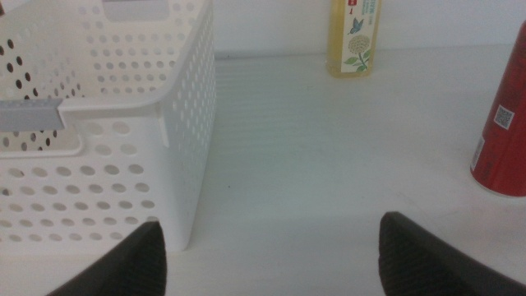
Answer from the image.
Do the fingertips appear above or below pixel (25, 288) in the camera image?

above

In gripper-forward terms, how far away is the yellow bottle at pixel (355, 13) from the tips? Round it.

around 40 centimeters

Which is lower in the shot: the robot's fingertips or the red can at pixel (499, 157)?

the robot's fingertips

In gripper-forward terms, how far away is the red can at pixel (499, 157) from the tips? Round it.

around 18 centimeters

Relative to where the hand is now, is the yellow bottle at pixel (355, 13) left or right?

right

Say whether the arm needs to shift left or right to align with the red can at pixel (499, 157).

right

